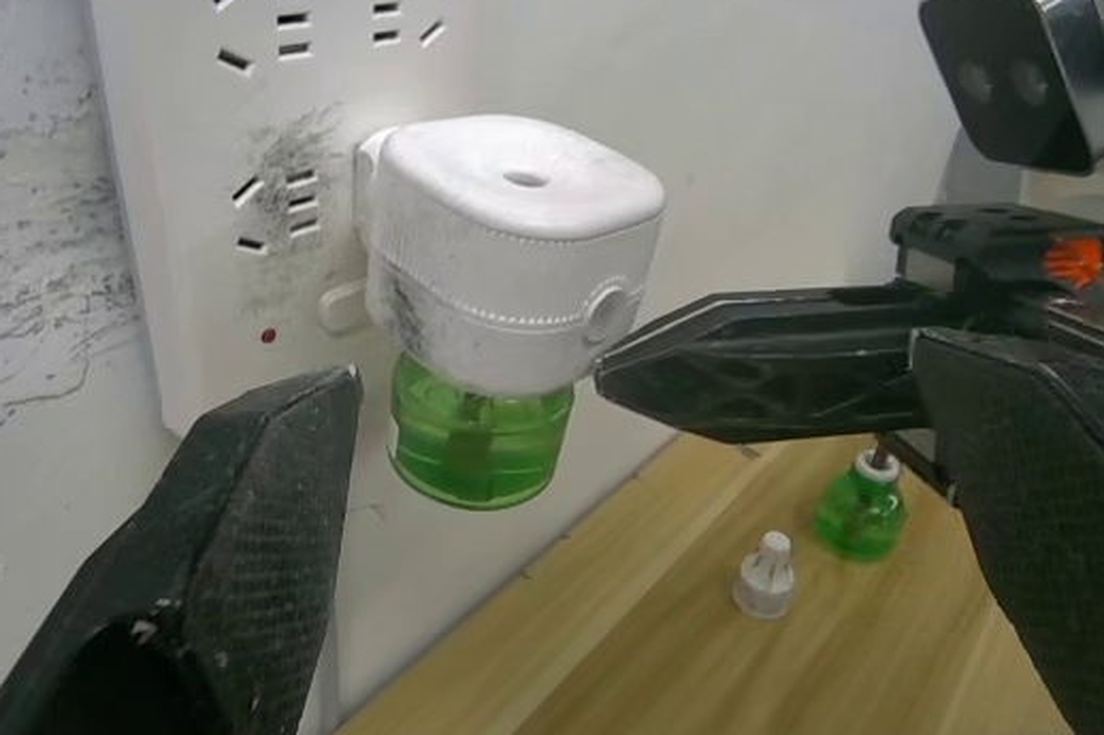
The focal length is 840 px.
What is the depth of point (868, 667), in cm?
40.0
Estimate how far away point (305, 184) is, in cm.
18.5
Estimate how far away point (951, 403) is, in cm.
9.9
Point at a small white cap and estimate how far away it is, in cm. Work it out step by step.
Location: (764, 572)
Endpoints: (738, 575), (793, 575)
Span in the image = 793 − 738 = 55 px
Actual span ≈ 2.7 cm
Depth = focal length × actual span ÷ span in the image = 840 × 2.7 ÷ 55 = 41.2 cm
